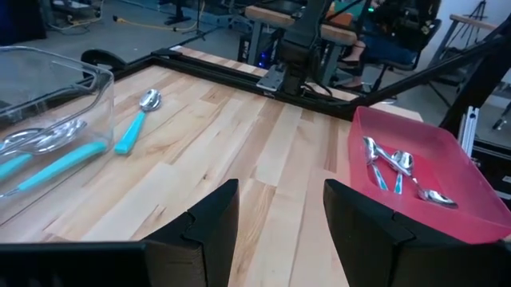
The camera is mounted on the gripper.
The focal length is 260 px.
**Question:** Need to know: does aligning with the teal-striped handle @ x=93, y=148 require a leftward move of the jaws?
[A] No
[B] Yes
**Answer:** [B]

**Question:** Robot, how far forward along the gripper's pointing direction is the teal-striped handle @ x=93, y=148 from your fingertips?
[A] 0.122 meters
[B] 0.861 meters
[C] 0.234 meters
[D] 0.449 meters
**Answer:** [C]

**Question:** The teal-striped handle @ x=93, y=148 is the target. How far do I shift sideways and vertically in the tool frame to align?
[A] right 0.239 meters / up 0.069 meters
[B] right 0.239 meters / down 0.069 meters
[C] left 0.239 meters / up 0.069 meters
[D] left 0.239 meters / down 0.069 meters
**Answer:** [D]

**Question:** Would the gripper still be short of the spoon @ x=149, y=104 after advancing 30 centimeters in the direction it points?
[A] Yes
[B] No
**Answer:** [A]

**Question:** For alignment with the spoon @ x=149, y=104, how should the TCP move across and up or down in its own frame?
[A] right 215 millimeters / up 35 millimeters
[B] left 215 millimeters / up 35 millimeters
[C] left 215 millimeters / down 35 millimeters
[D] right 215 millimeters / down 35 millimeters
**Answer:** [C]

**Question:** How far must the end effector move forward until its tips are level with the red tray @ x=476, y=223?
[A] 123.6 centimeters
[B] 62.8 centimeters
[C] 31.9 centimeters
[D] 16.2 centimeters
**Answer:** [D]

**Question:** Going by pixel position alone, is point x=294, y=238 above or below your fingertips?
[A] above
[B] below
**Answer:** [B]

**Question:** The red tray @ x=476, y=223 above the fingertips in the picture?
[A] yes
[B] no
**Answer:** [B]

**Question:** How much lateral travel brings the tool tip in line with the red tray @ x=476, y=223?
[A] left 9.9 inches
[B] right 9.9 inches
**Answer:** [B]

